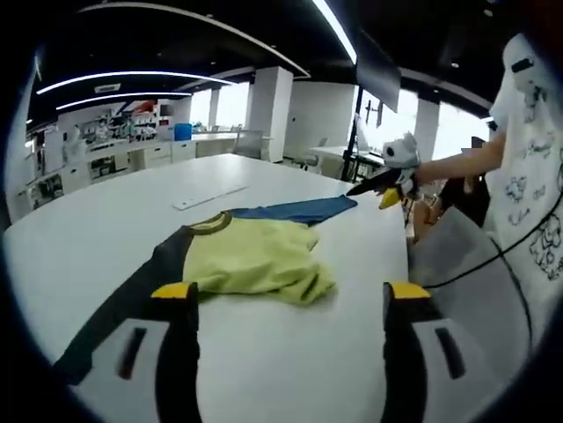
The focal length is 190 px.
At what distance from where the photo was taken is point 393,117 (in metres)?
3.71

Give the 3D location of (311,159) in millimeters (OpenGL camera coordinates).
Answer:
(438, 885, -3409)

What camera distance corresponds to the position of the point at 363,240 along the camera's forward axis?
43.6 cm

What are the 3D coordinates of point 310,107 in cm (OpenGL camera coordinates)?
(65.4, 289.1, -486.0)

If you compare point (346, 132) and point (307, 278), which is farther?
point (346, 132)

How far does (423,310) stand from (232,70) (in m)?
6.05

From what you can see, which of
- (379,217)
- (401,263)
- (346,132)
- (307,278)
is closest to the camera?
(307,278)

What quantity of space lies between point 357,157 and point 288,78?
4418 mm

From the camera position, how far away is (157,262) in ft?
0.85

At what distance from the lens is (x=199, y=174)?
76.9cm

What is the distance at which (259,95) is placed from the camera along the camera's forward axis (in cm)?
412.4

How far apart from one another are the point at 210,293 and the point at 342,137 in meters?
5.21

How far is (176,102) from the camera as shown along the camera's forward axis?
565.9 cm

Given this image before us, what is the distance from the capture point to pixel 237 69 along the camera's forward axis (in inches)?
164.46

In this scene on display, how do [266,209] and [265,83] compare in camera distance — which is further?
[265,83]

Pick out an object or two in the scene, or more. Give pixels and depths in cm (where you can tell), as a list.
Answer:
- crumpled garment (251,256): 33.3 cm
- table (106,220)

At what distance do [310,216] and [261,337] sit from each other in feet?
1.20

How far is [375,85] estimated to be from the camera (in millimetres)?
803
